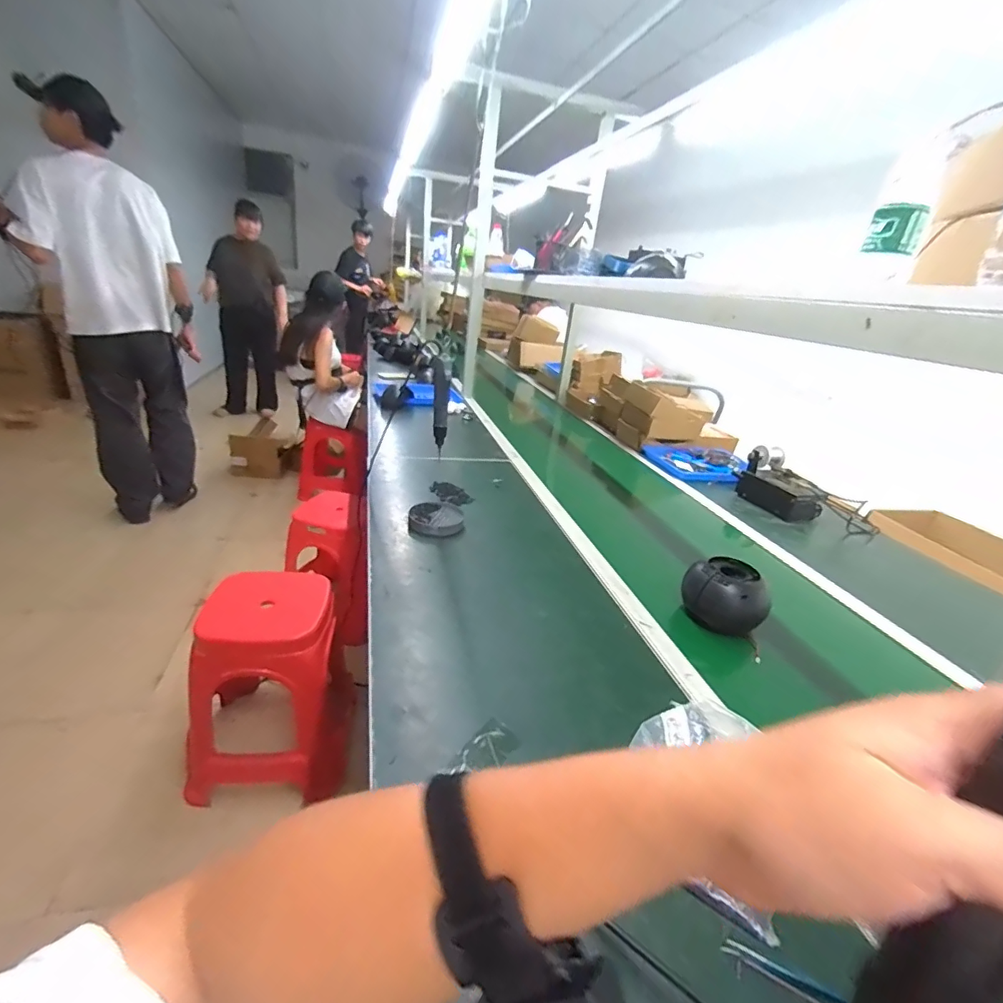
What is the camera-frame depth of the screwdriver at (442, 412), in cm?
111.3
